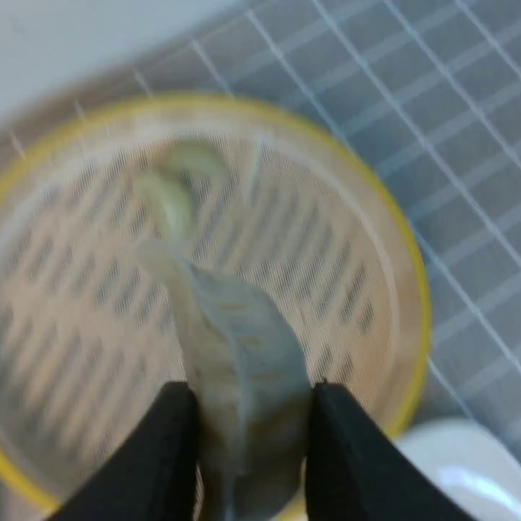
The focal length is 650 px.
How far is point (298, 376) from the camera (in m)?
0.11
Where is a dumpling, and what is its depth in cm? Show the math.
Pixel: (238, 341)
Opposite edges: (188, 383), (303, 356)
Size in pixels = sqrt((303 - 188)^2 + (383 - 356)^2) = 118 px
True size ≈ 2.1 cm
Depth = focal length * true size / size in pixels = 650 * 2.1 / 118 = 11.6 cm
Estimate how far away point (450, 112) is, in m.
0.46
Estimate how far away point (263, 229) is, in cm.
39.3
